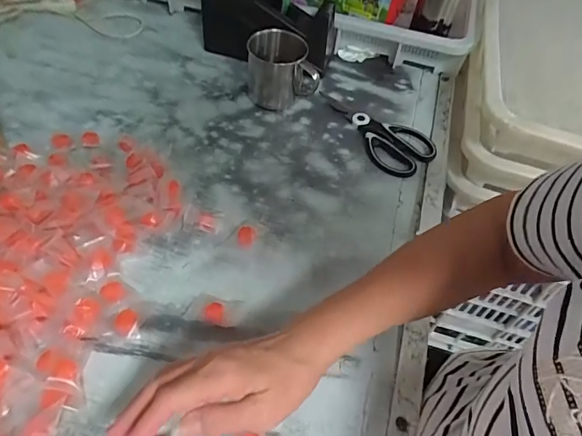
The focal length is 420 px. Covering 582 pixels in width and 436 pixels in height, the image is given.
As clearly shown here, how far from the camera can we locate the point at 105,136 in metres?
0.544

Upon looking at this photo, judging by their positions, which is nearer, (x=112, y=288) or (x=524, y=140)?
(x=112, y=288)

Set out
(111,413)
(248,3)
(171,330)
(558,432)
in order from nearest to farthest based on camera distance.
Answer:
(558,432) < (111,413) < (171,330) < (248,3)

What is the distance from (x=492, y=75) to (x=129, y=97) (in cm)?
52.3

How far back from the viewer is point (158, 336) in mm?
391

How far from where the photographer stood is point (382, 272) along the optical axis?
352 mm

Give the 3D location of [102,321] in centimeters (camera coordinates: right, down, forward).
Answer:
(-16.9, 9.3, 38.2)

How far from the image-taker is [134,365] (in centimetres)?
37.3

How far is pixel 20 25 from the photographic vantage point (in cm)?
67.9

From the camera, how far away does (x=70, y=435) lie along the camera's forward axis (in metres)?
0.338

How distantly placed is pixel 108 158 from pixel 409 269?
0.381m

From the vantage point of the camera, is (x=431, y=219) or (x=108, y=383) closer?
(x=108, y=383)

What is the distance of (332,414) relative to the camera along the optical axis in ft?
1.199

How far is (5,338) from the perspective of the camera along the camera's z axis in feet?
1.153

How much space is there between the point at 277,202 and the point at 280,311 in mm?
141

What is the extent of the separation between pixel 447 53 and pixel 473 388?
49.1 centimetres

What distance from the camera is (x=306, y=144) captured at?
1.871ft

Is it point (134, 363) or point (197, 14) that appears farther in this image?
point (197, 14)

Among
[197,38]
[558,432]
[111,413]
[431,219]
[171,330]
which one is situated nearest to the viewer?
[558,432]

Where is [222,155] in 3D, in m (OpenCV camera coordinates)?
(-0.087, -0.080, 0.539)

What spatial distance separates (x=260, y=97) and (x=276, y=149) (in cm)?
9.6

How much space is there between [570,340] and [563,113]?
58.3 cm

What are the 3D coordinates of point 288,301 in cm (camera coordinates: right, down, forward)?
(-0.3, 8.5, 42.8)
